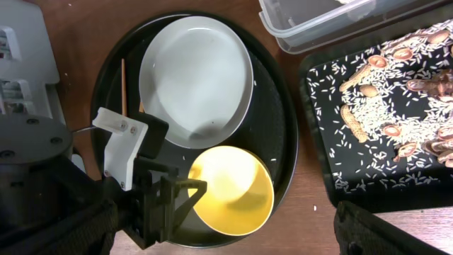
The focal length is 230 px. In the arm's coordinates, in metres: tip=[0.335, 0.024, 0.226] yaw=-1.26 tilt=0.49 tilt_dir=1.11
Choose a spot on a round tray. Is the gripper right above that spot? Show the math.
Round tray: at (266, 134)
Spot straight below the gripper: (287, 139)
Offset right in the picture ≈ -0.028 m
Offset up in the picture ≈ 0.004 m
Picture right, in the arm's axes = (cos(yaw), sin(yaw)) = (cos(-1.26), sin(-1.26)) = (0.306, -0.952)
Picture up, in the arm's axes = (-sin(yaw), cos(yaw)) = (0.952, 0.306)
Move = offset right * picture right + offset up * picture up = -0.028 * (0.306, -0.952) + 0.004 * (0.952, 0.306) = (-0.005, 0.028) m
New position = tip + move = (0.335, 0.024) + (-0.005, 0.028) = (0.330, 0.052) m
Length of the move = sqrt((-0.005)^2 + 0.028^2) = 0.028 m
Lined up (within 0.02 m)? 0.028 >= 0.02, so no
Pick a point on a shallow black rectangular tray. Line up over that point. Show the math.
Shallow black rectangular tray: at (420, 197)
Spot straight below the gripper: (287, 139)
Offset right in the picture ≈ 0.144 m
Offset up in the picture ≈ -0.053 m
Picture right, in the arm's axes = (cos(yaw), sin(yaw)) = (cos(-1.26), sin(-1.26)) = (0.306, -0.952)
Picture up, in the arm's axes = (-sin(yaw), cos(yaw)) = (0.952, 0.306)
Move = offset right * picture right + offset up * picture up = 0.144 * (0.306, -0.952) + (-0.053) * (0.952, 0.306) = (-0.006, -0.153) m
New position = tip + move = (0.335, 0.024) + (-0.006, -0.153) = (0.329, -0.129) m
Length of the move = sqrt((-0.006)^2 + (-0.153)^2) = 0.153 m
Lined up before the move (within 0.02 m)? 0.153 >= 0.02, so no
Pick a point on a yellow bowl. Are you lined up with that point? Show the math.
Yellow bowl: at (233, 208)
Spot straight below the gripper: (287, 139)
Offset right in the picture ≈ -0.073 m
Offset up in the picture ≈ -0.108 m
Picture right, in the arm's axes = (cos(yaw), sin(yaw)) = (cos(-1.26), sin(-1.26)) = (0.306, -0.952)
Picture up, in the arm's axes = (-sin(yaw), cos(yaw)) = (0.952, 0.306)
Move = offset right * picture right + offset up * picture up = -0.073 * (0.306, -0.952) + (-0.108) * (0.952, 0.306) = (-0.125, 0.036) m
New position = tip + move = (0.335, 0.024) + (-0.125, 0.036) = (0.210, 0.060) m
Length of the move = sqrt((-0.125)^2 + 0.036^2) = 0.130 m
Lined up (within 0.02 m)? 0.130 >= 0.02, so no
